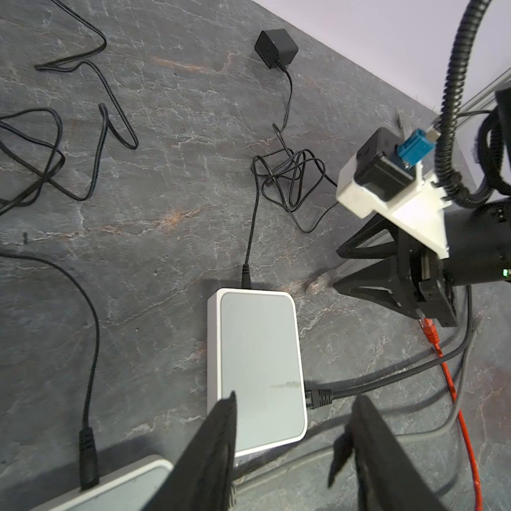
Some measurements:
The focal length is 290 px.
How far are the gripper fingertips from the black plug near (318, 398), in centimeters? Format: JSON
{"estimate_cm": 15.8}

